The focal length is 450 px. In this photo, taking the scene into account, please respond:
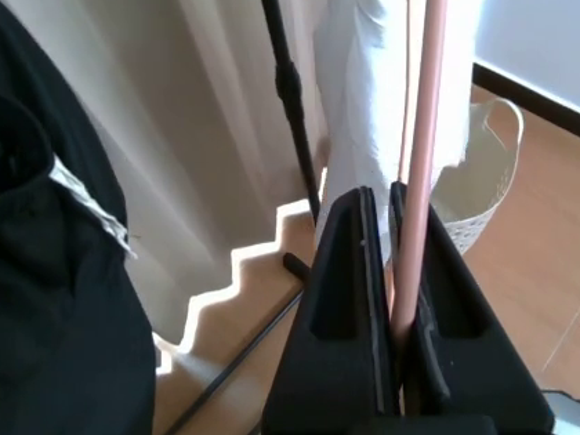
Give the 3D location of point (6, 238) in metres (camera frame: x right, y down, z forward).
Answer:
(-0.210, 0.016, 0.359)

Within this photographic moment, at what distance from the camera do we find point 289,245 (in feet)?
4.683

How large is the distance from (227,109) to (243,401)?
2.479 ft

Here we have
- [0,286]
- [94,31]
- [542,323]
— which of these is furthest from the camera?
[542,323]

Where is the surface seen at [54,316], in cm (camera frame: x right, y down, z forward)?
(-20.6, 8.9, 42.0)

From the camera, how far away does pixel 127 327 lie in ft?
1.717

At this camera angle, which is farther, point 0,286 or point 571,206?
point 571,206

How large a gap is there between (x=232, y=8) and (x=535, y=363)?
109.0 centimetres

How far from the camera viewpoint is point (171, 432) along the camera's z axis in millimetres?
1180

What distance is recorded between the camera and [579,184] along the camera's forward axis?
135.4cm

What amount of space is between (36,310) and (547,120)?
1622 millimetres

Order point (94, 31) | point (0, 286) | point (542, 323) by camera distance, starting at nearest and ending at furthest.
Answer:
point (0, 286) < point (94, 31) < point (542, 323)

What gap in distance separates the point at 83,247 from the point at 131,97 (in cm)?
40.6

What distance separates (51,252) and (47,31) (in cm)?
35.8

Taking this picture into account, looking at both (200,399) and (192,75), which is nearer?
(192,75)

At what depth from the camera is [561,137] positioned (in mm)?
1466

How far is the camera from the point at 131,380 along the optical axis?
0.500 meters

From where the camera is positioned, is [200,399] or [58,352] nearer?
[58,352]

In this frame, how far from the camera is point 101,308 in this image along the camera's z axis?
19.28 inches

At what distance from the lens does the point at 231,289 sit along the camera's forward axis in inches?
54.78

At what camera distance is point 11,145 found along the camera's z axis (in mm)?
399

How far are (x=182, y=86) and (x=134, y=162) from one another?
0.547ft

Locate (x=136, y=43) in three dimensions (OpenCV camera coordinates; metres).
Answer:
(-0.240, -0.275, 0.743)
